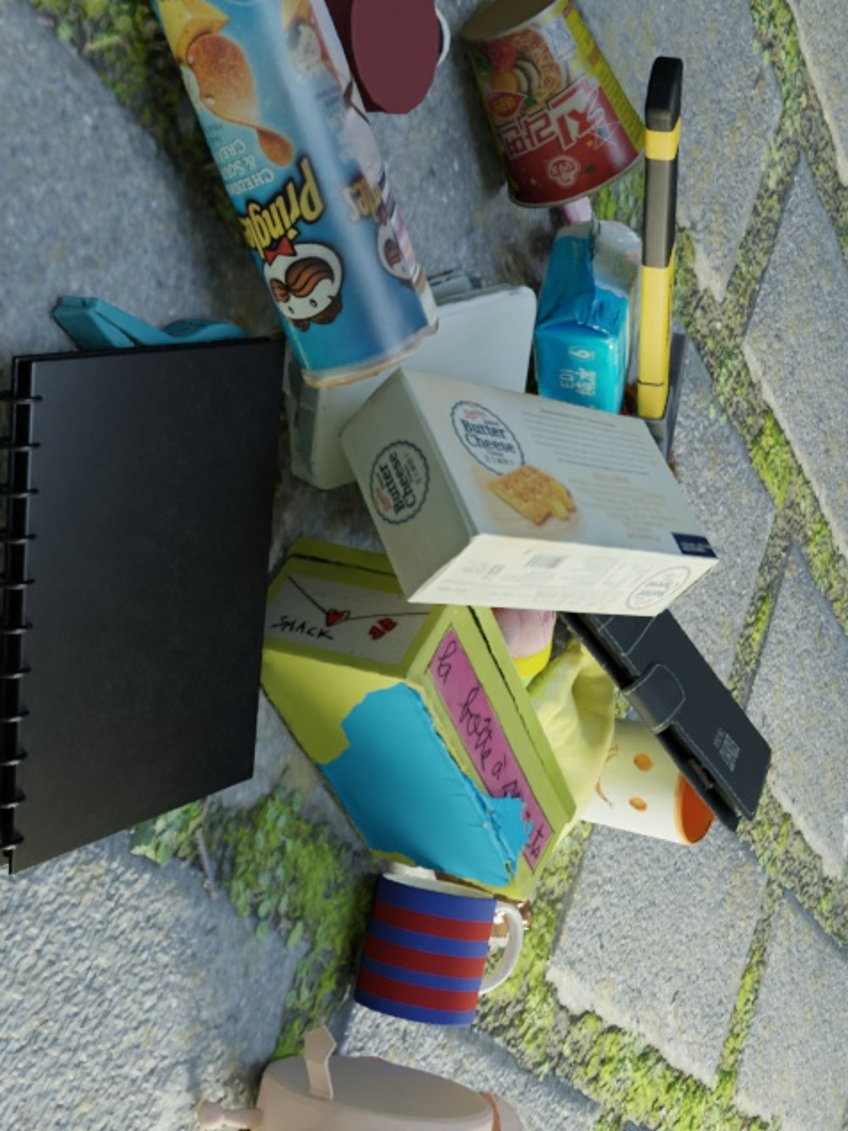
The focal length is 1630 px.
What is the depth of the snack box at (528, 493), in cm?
86.6
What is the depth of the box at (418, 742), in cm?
92.1
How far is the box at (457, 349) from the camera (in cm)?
95.0
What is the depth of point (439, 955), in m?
0.971
